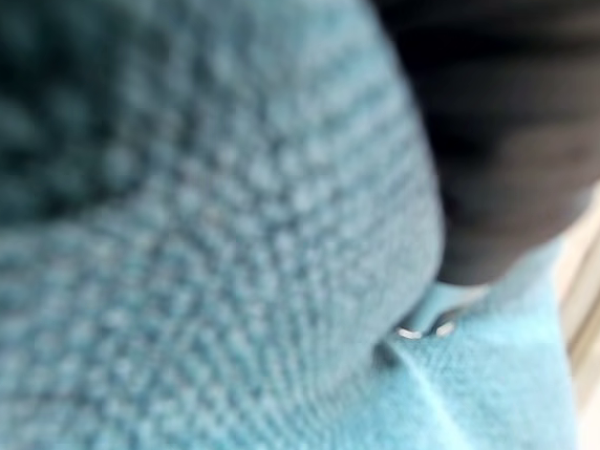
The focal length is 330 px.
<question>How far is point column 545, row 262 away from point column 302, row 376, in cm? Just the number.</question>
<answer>9.0</answer>
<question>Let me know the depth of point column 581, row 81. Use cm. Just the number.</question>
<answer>4.8</answer>
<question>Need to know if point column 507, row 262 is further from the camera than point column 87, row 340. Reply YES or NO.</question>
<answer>YES.</answer>
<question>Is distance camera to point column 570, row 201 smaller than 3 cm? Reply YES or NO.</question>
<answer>NO.</answer>
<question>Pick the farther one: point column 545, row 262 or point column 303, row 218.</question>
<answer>point column 545, row 262</answer>
